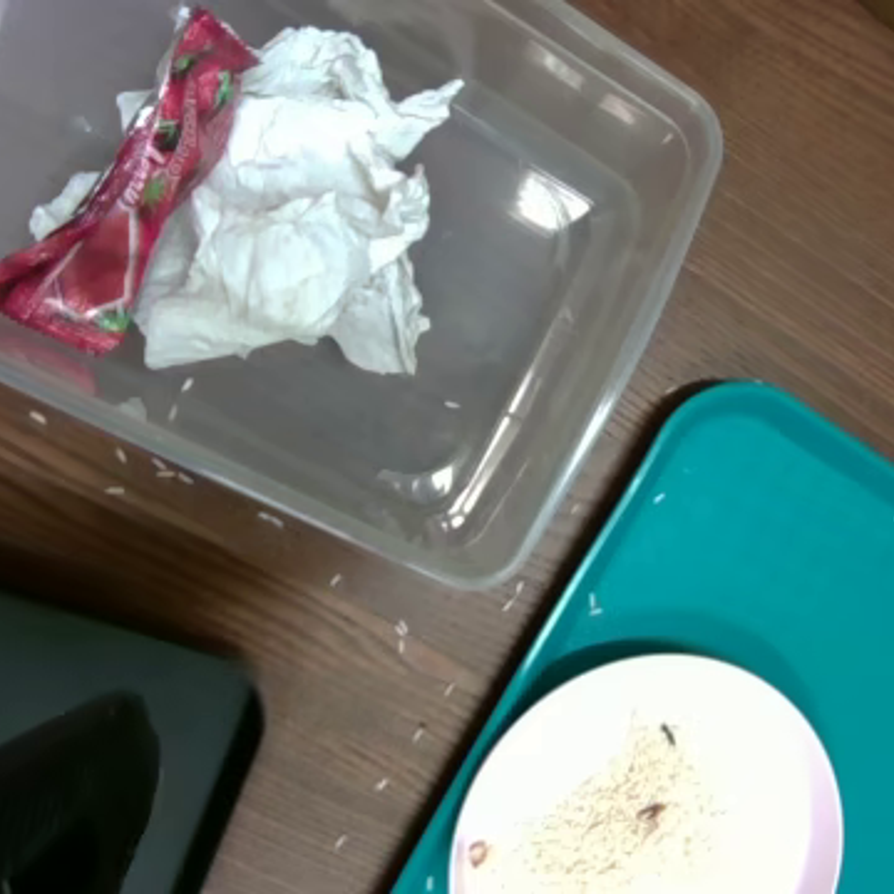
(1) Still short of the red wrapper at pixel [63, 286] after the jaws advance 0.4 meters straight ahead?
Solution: Nope
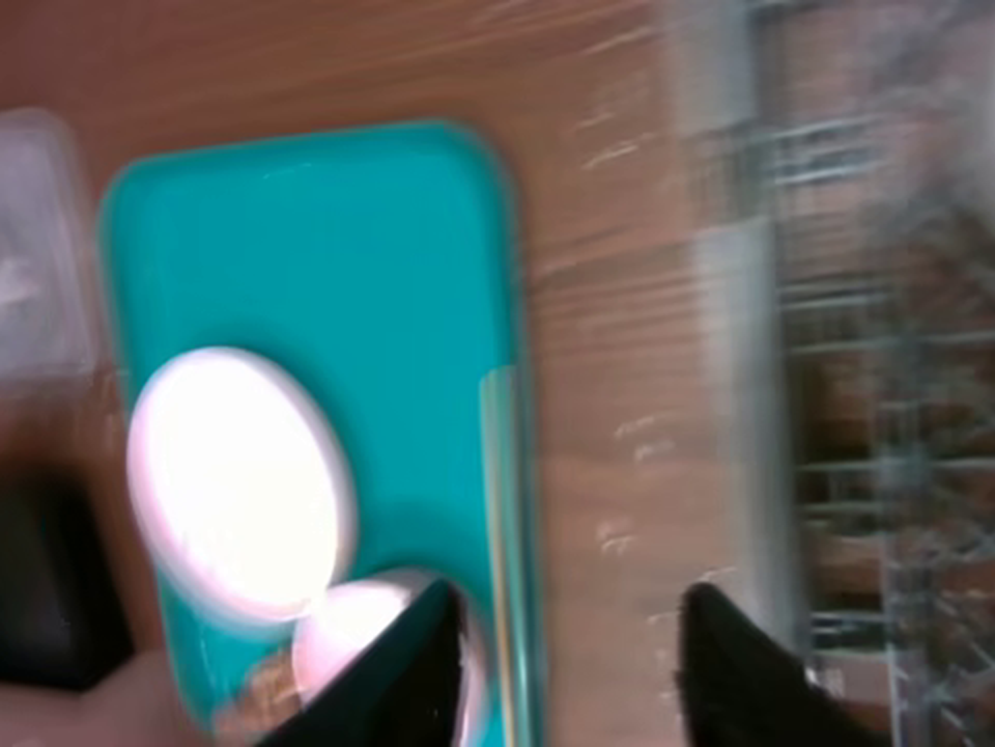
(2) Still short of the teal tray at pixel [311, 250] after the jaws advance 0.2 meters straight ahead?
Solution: Yep
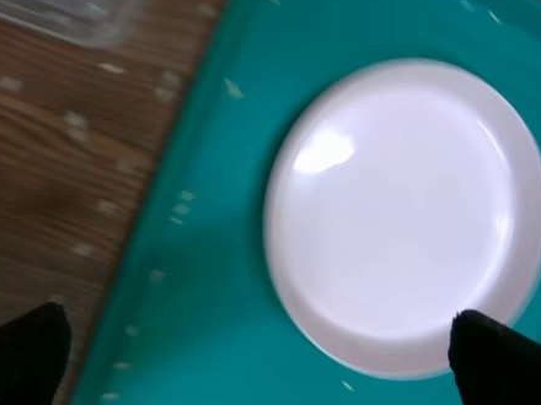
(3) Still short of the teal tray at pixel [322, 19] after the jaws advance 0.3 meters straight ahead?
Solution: Nope
